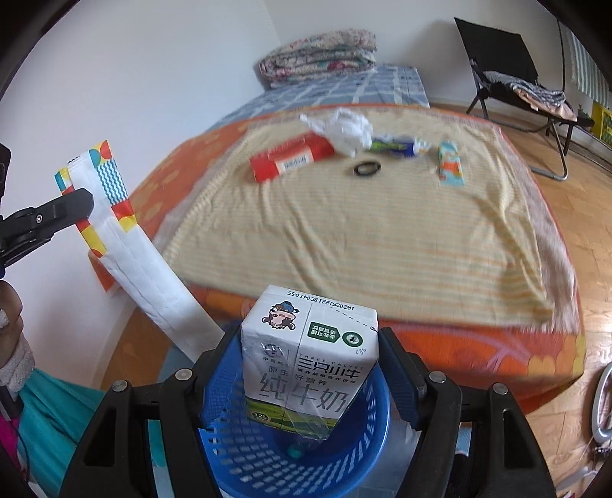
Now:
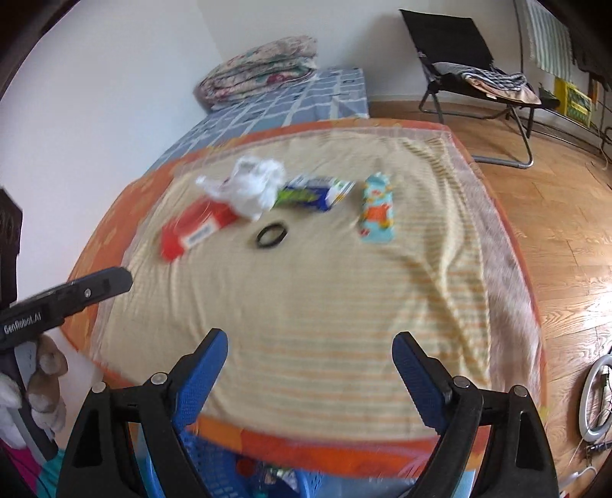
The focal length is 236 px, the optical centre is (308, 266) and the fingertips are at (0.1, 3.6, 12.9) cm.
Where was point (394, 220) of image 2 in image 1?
[463, 173]
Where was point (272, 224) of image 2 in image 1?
[365, 162]
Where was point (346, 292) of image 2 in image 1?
[434, 212]
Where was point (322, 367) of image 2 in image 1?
[421, 260]
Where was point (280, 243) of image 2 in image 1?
[375, 175]
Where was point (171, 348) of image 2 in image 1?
[262, 249]
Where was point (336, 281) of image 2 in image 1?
[425, 204]
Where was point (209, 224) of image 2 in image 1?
[306, 155]
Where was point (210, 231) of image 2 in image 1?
[306, 161]
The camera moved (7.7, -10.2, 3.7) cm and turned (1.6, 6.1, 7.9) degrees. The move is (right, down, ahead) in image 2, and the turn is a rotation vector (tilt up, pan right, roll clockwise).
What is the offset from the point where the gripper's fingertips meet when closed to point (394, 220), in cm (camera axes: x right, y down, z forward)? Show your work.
Match in image 1: (463, 173)
Lens distortion: too large to triangulate
Depth ~ 26.7 cm
Right of the camera ~ 10.4 cm
Down from the camera ~ -5.6 cm
Offset = (right, down, depth) - fingertips = (10.4, -5.6, 26.7) - (0.1, 3.6, 12.9) = (10.3, -9.2, 13.8) cm
Is that point where the fingertips would close? no
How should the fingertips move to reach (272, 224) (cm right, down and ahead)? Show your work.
Match in image 1: (365, 162)
Lens distortion: too large to triangulate
Depth ~ 29.8 cm
Right of the camera = (x - centre x) * depth / focal length = (272 - 308) * 29.8 / 236 = -4.5 cm
Down from the camera = (y - centre y) * depth / focal length = (224 - 266) * 29.8 / 236 = -5.3 cm
Offset = (right, down, depth) - fingertips = (-4.5, -5.3, 29.8) - (0.1, 3.6, 12.9) = (-4.6, -8.9, 16.9) cm
Is that point where the fingertips would close? no
